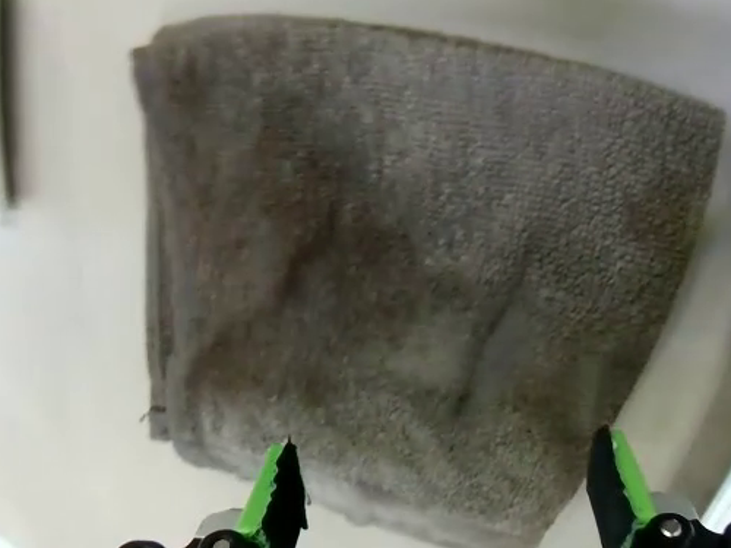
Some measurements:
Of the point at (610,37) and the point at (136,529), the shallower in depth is the point at (610,37).
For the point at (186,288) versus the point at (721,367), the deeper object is the point at (186,288).
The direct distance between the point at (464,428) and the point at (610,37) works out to 11.8 centimeters.
